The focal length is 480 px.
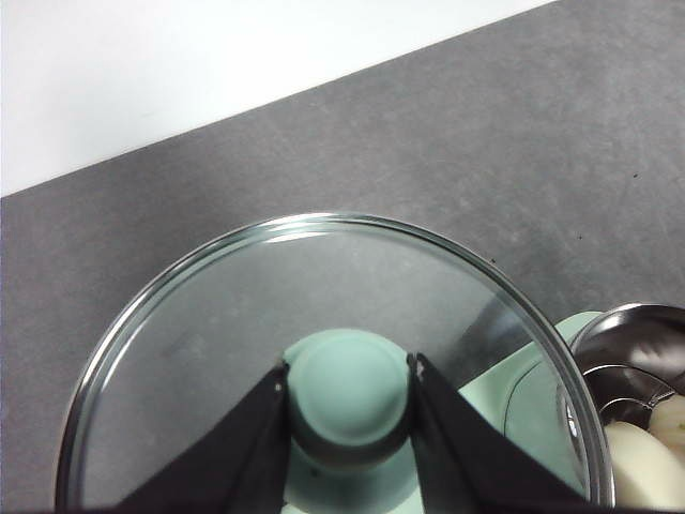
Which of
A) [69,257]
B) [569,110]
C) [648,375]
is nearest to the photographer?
[648,375]

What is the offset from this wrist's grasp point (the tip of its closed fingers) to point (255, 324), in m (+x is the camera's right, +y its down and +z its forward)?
(-0.037, -0.004, 0.062)

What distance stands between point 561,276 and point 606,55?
37.4 cm

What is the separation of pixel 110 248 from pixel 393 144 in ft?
1.015

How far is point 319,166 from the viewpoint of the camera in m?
0.520

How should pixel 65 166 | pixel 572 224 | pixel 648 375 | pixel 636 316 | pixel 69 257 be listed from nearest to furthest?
pixel 636 316 < pixel 648 375 < pixel 69 257 < pixel 65 166 < pixel 572 224

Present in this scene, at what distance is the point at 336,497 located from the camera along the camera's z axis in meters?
0.107

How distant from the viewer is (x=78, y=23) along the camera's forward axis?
369 millimetres

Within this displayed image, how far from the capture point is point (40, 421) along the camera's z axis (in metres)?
0.368

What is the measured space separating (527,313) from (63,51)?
398 millimetres

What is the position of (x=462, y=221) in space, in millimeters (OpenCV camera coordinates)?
(116, -38, 503)

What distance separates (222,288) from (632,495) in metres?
0.248

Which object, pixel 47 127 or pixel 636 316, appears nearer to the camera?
pixel 636 316

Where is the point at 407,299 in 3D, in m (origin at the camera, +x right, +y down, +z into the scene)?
(0.049, 0.036, 0.418)

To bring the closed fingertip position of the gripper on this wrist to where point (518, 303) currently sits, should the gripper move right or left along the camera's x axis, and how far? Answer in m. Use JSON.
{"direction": "right", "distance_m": 0.058}

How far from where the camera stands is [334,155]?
0.529 m

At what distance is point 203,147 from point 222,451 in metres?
0.477

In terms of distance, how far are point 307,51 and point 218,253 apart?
0.421m

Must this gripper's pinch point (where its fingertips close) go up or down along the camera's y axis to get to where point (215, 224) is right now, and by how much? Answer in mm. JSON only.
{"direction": "up", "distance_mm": 62}

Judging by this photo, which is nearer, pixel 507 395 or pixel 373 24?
pixel 507 395

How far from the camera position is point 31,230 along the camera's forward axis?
44.4 centimetres

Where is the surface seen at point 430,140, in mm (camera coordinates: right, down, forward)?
(91, -133, 554)

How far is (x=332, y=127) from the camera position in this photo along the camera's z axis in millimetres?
549

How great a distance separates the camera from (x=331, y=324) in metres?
0.236

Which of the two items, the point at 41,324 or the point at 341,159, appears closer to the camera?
the point at 41,324

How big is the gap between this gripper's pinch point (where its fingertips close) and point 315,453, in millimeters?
26

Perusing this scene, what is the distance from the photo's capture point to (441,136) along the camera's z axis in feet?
1.834
